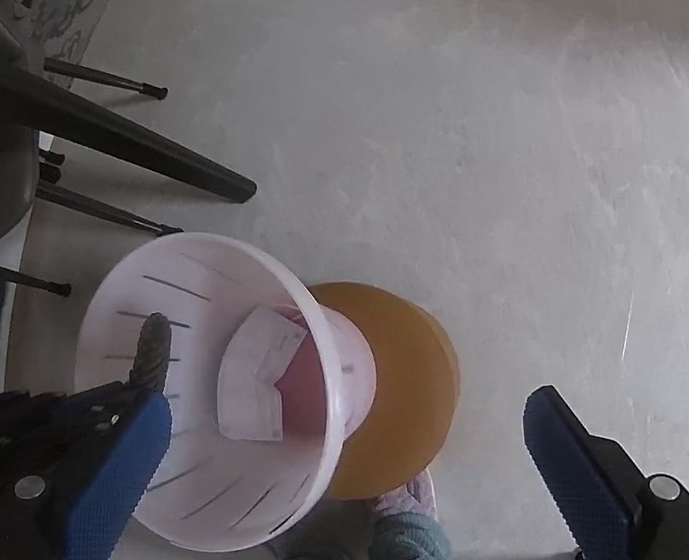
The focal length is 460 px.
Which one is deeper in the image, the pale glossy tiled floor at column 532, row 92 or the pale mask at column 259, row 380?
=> the pale glossy tiled floor
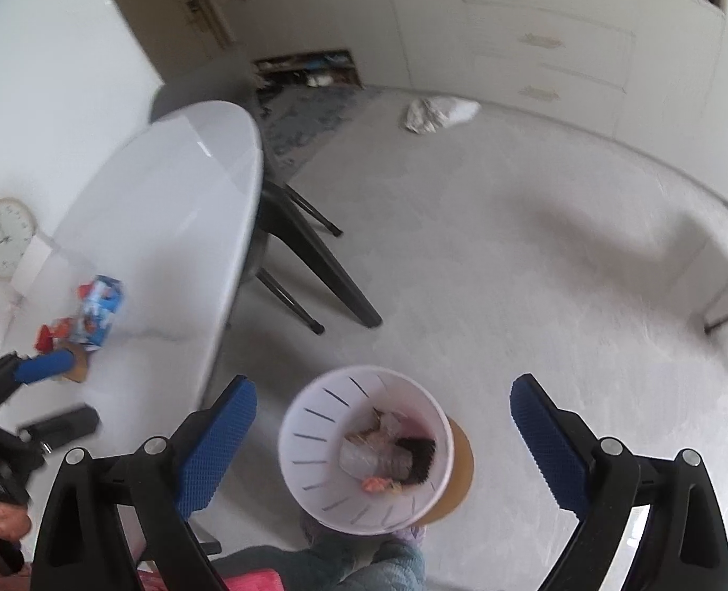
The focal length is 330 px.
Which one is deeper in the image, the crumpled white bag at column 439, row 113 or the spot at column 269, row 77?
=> the spot at column 269, row 77
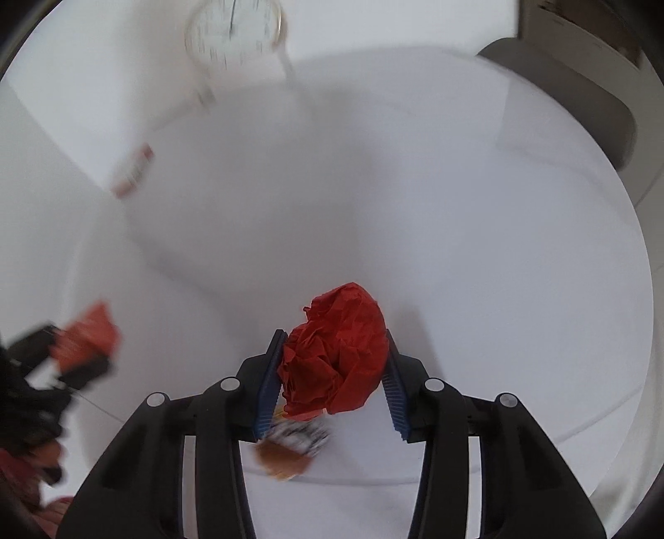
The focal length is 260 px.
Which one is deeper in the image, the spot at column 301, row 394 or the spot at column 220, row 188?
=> the spot at column 220, row 188
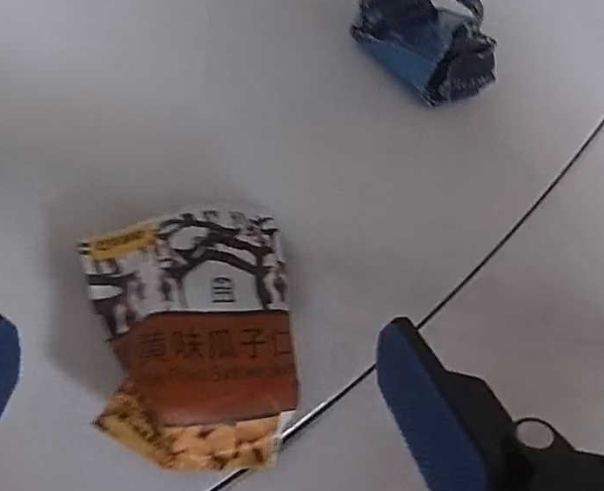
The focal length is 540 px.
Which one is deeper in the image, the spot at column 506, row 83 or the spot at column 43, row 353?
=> the spot at column 506, row 83
